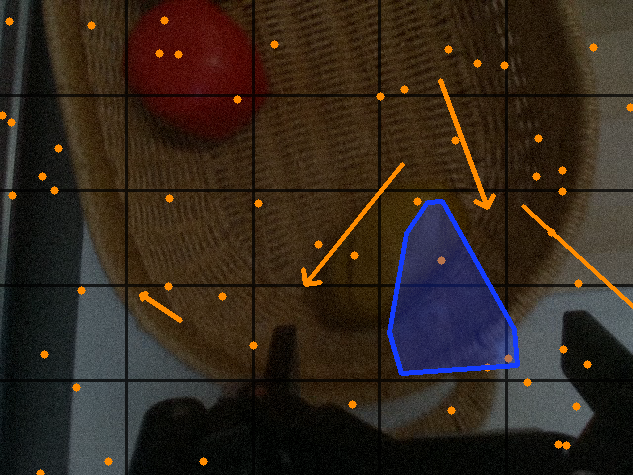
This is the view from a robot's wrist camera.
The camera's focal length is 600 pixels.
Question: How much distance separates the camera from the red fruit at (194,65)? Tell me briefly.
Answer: Somewhere near 0.32 metres.

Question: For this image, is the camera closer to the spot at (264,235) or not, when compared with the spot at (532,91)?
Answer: Nope

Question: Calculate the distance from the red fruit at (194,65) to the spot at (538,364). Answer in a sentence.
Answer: It's about 0.24 metres.

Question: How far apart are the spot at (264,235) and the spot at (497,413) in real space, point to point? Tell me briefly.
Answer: About 0.17 metres.

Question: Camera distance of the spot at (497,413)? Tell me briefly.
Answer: Estimated at 0.33 metres.

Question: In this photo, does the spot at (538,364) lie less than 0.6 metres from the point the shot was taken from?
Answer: Yep

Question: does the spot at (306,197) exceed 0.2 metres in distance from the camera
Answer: Yep

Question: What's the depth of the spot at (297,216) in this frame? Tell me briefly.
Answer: Roughly 0.36 metres from the viewpoint.

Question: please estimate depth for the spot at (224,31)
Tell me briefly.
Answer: Maybe 0.32 metres.

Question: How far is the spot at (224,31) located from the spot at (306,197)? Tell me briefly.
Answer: Looks like 0.10 metres.

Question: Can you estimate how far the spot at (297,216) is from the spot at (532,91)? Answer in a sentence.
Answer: It comes to 0.15 metres.

